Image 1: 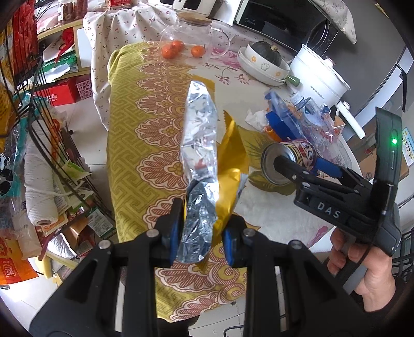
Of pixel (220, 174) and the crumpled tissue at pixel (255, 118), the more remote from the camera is the crumpled tissue at pixel (255, 118).
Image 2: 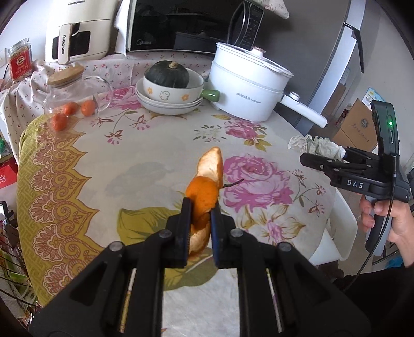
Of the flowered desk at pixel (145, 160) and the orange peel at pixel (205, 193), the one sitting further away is the flowered desk.
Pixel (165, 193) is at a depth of 23 cm.
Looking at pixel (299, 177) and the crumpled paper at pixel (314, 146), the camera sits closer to the crumpled paper at pixel (314, 146).
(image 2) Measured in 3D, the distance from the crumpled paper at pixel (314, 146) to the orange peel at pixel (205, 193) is 19 cm.
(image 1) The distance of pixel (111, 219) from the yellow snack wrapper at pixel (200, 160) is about 34 cm.
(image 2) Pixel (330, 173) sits 14 cm from the camera.
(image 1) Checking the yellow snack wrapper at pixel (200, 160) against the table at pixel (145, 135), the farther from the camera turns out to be the table.
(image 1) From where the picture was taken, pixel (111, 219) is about 32 cm away.
